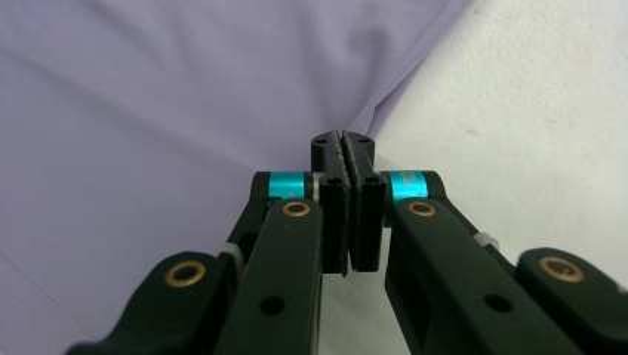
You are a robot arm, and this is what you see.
The lilac cloth at pixel (171, 111) sits 5.3 in from the camera.
The estimated depth of the spot at pixel (283, 280) from the camera is 2.1 in.
Measured from the camera, the spot at pixel (565, 65) is 4.7 in away.
